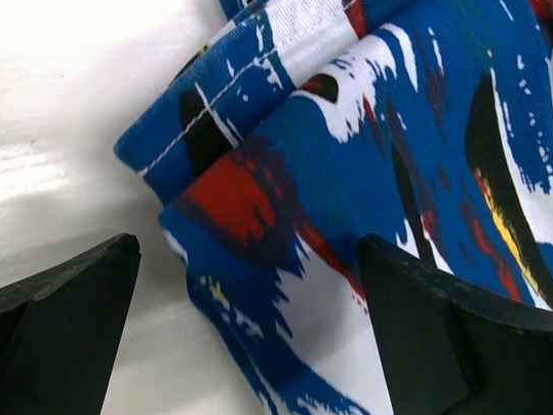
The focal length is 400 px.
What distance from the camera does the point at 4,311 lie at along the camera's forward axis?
0.077 m

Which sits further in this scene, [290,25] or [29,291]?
[290,25]

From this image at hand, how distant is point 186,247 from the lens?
135 millimetres

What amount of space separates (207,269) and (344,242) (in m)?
0.049

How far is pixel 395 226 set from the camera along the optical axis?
0.516 feet

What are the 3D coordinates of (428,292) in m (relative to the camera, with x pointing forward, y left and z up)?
(0.093, -0.035, -0.019)

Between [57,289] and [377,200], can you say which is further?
[377,200]

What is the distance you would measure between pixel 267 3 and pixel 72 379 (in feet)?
0.456

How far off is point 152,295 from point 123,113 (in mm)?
78

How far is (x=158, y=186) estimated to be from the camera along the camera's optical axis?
14.4 cm

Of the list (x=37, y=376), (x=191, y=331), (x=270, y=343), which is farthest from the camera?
(x=191, y=331)

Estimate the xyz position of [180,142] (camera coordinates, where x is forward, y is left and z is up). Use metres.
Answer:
(0.140, 0.034, 0.023)

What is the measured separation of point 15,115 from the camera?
0.147 m

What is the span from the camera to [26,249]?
151 millimetres

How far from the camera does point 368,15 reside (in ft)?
0.521

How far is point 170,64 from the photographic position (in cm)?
16.8

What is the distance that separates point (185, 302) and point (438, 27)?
0.156 metres

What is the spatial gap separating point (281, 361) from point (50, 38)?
0.150 metres

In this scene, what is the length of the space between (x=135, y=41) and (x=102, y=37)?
0.043 ft

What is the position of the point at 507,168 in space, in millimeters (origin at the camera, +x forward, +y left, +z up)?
(189, -108, 18)

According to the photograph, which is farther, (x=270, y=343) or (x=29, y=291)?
(x=270, y=343)

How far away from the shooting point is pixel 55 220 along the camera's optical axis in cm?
15.5

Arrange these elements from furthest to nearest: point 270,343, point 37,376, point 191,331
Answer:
1. point 191,331
2. point 270,343
3. point 37,376
